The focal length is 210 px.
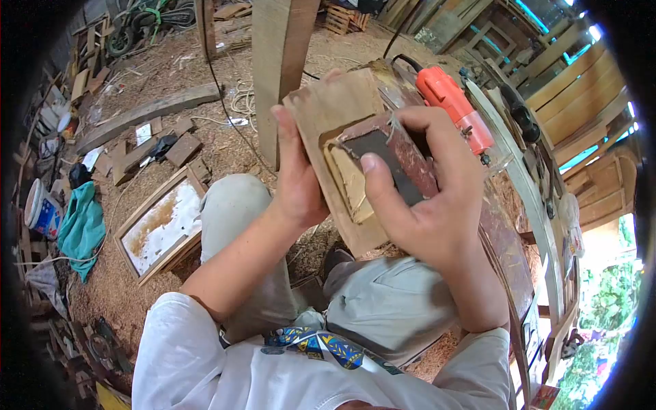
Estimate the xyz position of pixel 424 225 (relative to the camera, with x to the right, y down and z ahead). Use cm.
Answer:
(6.5, 1.0, 13.7)

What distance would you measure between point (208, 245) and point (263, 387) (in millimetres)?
235

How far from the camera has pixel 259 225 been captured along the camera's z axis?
0.737ft

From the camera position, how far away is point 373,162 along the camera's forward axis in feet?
0.46

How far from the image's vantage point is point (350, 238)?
0.20 m

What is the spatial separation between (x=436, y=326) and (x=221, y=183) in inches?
16.45

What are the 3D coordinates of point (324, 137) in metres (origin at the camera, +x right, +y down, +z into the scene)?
(-0.005, -0.059, 0.159)

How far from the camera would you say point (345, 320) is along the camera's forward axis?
379mm

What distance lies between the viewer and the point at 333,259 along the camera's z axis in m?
0.78

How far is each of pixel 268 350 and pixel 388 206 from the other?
24.6cm

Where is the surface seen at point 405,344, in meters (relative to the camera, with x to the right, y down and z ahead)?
(0.127, 0.228, 0.289)

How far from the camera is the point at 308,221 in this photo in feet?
0.74

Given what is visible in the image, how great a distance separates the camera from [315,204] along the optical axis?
8.37 inches

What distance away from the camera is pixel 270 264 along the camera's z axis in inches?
9.62

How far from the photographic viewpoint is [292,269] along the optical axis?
79.9 cm
